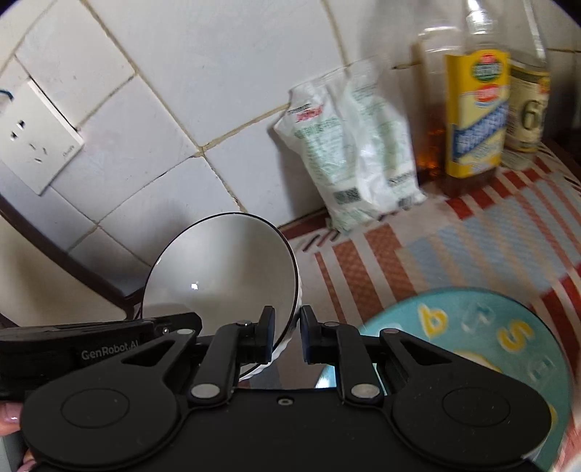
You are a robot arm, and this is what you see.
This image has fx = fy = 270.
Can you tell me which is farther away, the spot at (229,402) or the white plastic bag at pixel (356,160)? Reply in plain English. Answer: Of the spot at (229,402) and the white plastic bag at pixel (356,160), the camera is farther from the white plastic bag at pixel (356,160).
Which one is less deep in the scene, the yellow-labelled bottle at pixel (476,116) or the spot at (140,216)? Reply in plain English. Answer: Of the two, the yellow-labelled bottle at pixel (476,116) and the spot at (140,216), the one nearest the camera is the yellow-labelled bottle at pixel (476,116).
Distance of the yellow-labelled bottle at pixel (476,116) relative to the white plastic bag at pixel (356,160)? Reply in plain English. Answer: From the white plastic bag at pixel (356,160) to the yellow-labelled bottle at pixel (476,116) it is 0.12 m.
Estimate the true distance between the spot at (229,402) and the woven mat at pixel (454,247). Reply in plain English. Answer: The vector from the spot at (229,402) to the woven mat at pixel (454,247) has a length of 0.19 m.
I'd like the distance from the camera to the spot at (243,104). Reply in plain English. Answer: The distance between the lens and the spot at (243,104) is 0.22 m.
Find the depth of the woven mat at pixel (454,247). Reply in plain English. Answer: Looking through the camera, the woven mat at pixel (454,247) is about 0.18 m away.
